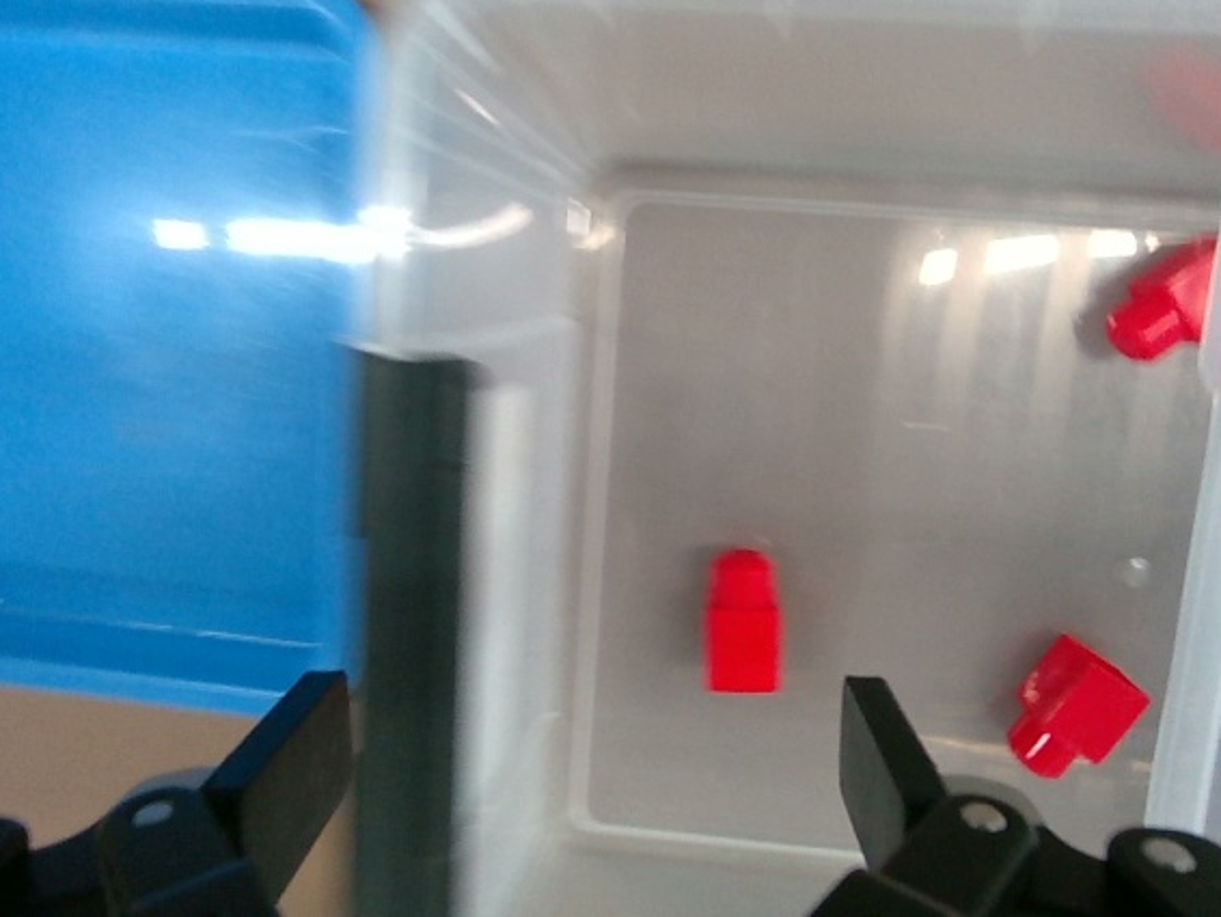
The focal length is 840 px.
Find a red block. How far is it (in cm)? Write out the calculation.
Pixel: (1079, 700)
Opposite edges: (1027, 767), (1109, 664)
Size in pixels = √((1109 - 1027)² + (767 - 664)²) = 132 px
Actual size ≈ 5.8 cm
Depth = focal length · actual size / size in pixels = 840 · 5.8 / 132 = 36.9 cm
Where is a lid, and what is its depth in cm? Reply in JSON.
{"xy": [158, 253], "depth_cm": 39.3}
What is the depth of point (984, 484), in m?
0.377
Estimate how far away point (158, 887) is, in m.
0.090
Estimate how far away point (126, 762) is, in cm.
43.1
